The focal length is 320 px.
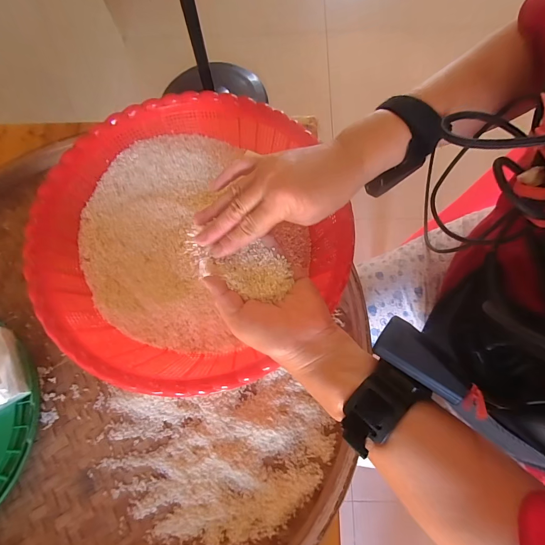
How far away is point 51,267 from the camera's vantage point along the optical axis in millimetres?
366

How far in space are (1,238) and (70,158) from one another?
0.695 feet

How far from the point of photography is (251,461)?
39.5 cm

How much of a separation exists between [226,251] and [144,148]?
0.751 ft

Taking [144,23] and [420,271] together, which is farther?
[144,23]

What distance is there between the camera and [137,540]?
38.2 centimetres

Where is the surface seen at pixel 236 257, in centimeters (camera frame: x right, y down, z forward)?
(-3.5, -1.5, 31.9)

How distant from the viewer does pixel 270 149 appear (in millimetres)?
421

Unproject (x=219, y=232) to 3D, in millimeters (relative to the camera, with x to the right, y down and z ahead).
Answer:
(-50, -38, 309)

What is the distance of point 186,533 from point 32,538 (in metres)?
0.186

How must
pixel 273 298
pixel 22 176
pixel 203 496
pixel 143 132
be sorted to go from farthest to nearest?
1. pixel 22 176
2. pixel 143 132
3. pixel 203 496
4. pixel 273 298

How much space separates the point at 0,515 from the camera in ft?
1.288

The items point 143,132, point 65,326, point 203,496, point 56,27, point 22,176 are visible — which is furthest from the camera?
point 56,27

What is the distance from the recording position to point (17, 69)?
1.260 meters

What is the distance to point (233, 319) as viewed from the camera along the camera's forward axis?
290mm

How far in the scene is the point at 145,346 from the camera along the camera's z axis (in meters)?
0.398

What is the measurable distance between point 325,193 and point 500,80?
18.7cm

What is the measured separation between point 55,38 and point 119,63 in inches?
10.70

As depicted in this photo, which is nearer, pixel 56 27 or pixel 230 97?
pixel 230 97

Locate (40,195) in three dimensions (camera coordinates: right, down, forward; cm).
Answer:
(-26.6, -8.9, 37.1)

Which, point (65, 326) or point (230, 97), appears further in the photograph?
point (230, 97)

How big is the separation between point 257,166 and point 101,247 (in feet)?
0.805

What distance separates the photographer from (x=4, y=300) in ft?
1.517
